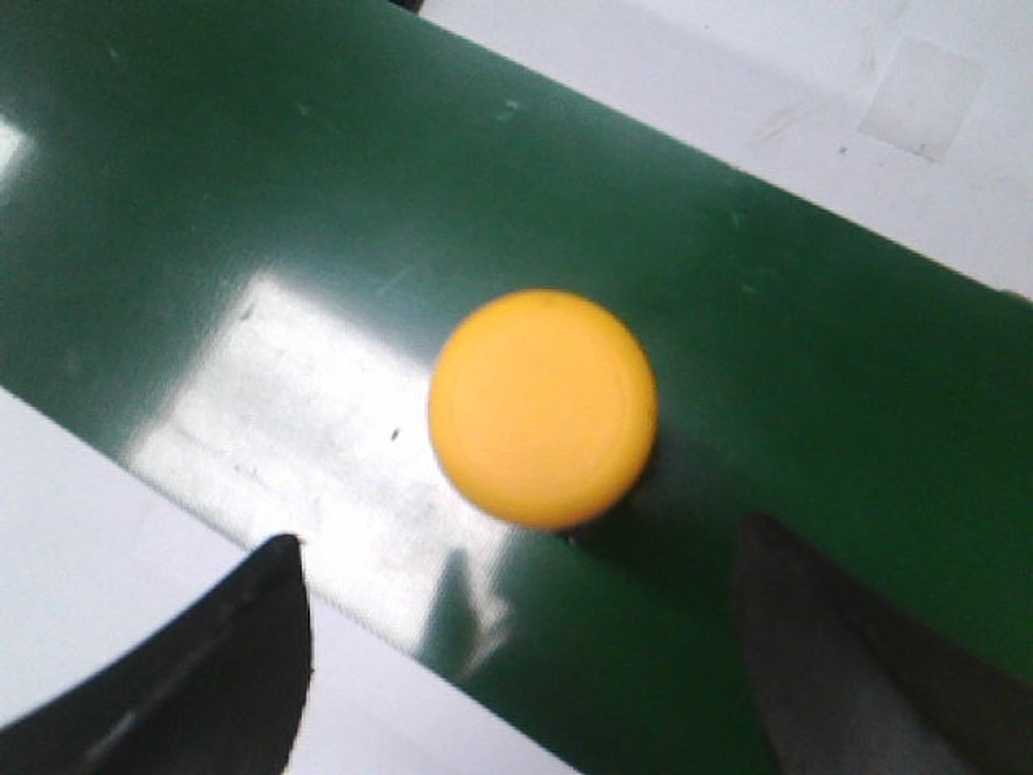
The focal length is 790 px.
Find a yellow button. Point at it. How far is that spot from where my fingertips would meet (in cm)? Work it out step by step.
Where the fingertips would meet: pixel (531, 587), depth ≈ 11.7 cm
Yellow button: pixel (543, 388), depth ≈ 12.6 cm
Forward = object depth - fingertip depth = 12.6 - 11.7 = 0.9 cm
Right of the fingertips ≈ 0.2 cm
Down from the fingertips ≈ -2.9 cm
Total distance = sqrt(forward^2 + right^2 + down^2) = sqrt(0.9^2 + 0.2^2 + (-2.9)^2) = 3.0 cm
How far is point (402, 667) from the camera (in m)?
0.265
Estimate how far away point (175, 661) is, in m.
0.080
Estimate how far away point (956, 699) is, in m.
0.069
